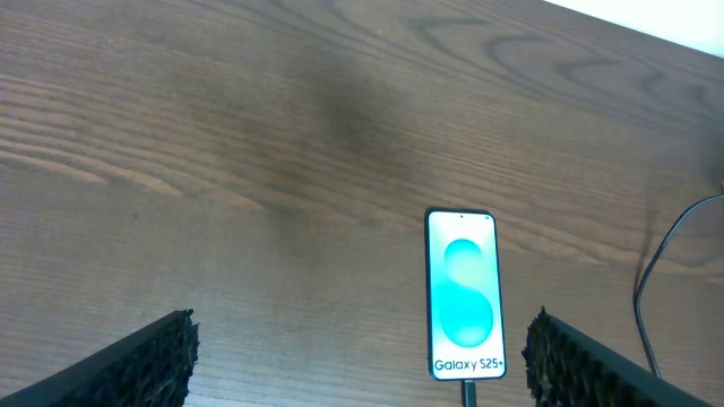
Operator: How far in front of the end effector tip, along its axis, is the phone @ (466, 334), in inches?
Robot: 7.2 inches in the pointing direction.
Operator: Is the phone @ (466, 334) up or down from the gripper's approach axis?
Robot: Move down.
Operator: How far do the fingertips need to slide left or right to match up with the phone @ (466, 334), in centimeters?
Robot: Roughly 9.5 centimeters to the right.
